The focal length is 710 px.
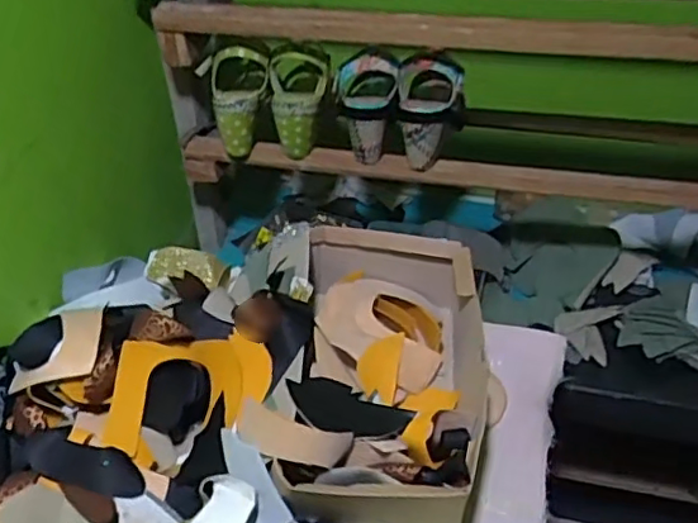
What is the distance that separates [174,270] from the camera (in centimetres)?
83.7

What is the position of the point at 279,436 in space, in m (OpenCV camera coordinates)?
(-0.063, 0.156, 0.623)

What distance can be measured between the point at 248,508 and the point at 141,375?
0.190 m

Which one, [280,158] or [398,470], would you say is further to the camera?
[280,158]

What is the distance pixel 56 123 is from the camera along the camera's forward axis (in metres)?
0.934

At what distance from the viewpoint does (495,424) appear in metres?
0.795

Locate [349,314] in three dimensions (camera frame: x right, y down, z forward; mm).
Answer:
(-1, 63, 833)

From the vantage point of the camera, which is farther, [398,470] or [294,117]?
[294,117]

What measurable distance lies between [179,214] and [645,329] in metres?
0.780

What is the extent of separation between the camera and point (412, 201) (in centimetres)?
135.8

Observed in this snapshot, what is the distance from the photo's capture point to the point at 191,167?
3.462 ft

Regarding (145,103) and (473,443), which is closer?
(473,443)

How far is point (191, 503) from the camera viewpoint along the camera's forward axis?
657 millimetres

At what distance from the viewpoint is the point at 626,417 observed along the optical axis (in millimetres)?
1011

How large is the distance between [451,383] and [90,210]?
57.6cm

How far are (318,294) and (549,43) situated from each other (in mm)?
408

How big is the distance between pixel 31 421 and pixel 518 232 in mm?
798

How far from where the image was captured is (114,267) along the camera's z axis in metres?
0.950

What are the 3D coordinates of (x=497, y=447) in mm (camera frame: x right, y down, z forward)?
(160, 204, 777)

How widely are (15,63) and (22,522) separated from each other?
53.7 centimetres

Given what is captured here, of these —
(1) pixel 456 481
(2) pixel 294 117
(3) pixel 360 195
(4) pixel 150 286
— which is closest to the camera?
(1) pixel 456 481

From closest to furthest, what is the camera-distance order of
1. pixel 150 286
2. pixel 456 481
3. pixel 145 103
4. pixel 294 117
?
pixel 456 481
pixel 150 286
pixel 294 117
pixel 145 103

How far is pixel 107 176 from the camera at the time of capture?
41.99 inches
